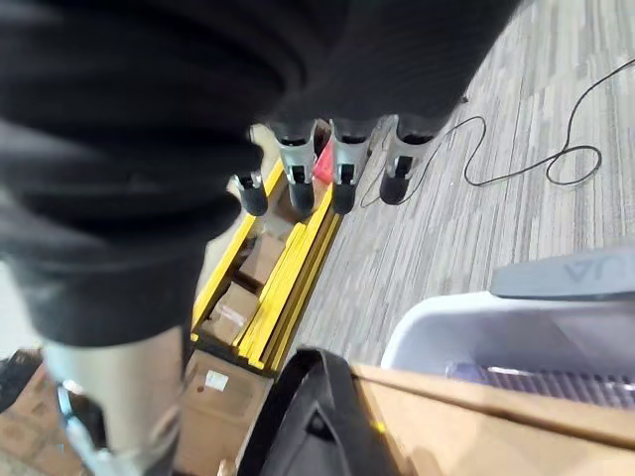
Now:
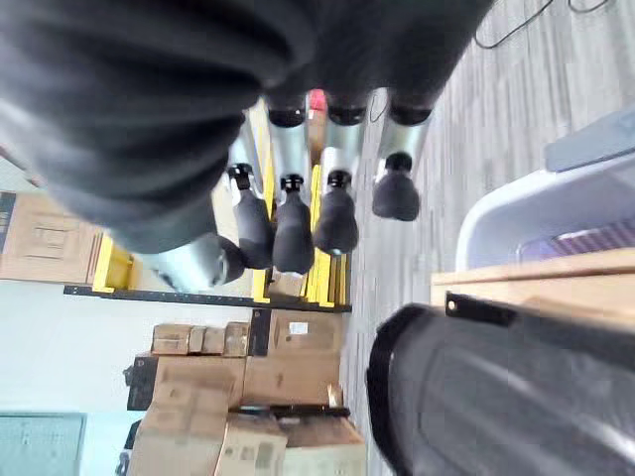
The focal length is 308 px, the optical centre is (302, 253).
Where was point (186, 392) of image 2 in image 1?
[53, 412]
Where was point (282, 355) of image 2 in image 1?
[186, 406]
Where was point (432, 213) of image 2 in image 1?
[387, 306]
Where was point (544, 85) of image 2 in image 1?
[510, 230]
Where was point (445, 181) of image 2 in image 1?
[406, 283]
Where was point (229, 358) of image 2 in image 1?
hidden
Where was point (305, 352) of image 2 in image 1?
[212, 411]
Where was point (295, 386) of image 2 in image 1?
[185, 446]
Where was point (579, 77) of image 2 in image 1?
[542, 233]
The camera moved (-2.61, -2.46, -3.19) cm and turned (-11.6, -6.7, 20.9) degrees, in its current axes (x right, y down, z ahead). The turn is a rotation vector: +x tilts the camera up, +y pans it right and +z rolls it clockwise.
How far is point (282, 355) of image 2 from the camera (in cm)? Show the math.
Same point in image 1: (186, 406)
Lens distortion: small
Corrected for the turn = (186, 406) rotated by (11.6, 6.7, -20.9) degrees = (277, 354)
Shift in x = 277 - 282 = -5 px, too small to triangulate
Estimated depth ~ 179.3 cm
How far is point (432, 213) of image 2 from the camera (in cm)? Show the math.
Same point in image 1: (387, 306)
Lens distortion: small
Corrected for the turn = (387, 306) rotated by (11.6, 6.7, -20.9) degrees = (429, 204)
Shift in y = 204 - 213 = -9 px, too small to triangulate
Estimated depth ~ 121.0 cm
